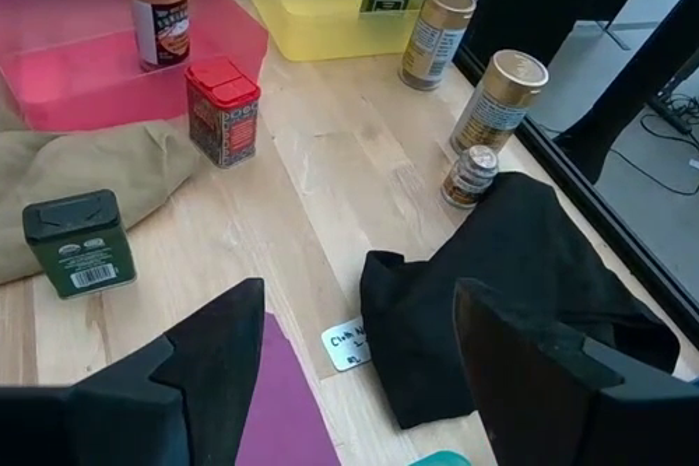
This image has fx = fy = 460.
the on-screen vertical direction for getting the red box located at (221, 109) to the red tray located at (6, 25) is up
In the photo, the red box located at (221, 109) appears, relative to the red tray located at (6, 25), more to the right.
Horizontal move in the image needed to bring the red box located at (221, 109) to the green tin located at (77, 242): left.
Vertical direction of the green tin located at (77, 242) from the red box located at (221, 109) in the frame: down
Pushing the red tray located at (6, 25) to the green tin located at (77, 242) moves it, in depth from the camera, closer
